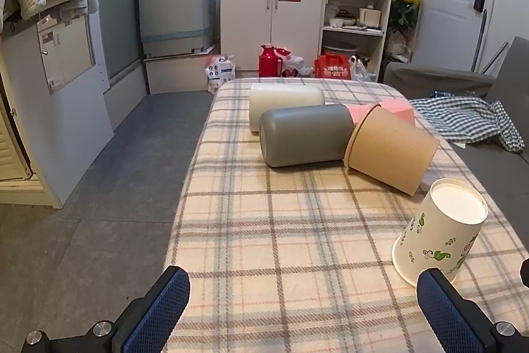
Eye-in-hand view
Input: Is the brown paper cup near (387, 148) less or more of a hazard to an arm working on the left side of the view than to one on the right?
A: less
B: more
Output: A
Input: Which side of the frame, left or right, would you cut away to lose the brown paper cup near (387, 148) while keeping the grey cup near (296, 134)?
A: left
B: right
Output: B
